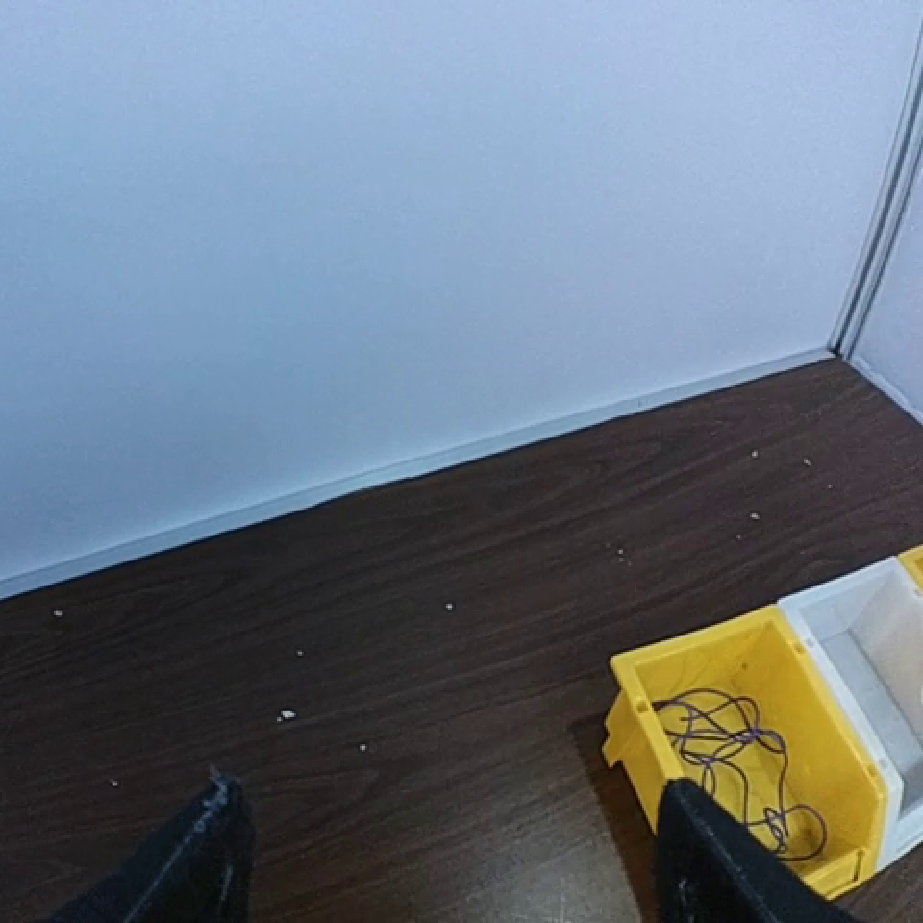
Relative to the hand, does the yellow bin @ [752, 654] fall on the left or right?
Answer: right
Depth reading at the yellow bin @ [752, 654]?
Answer: approximately 0.376 meters
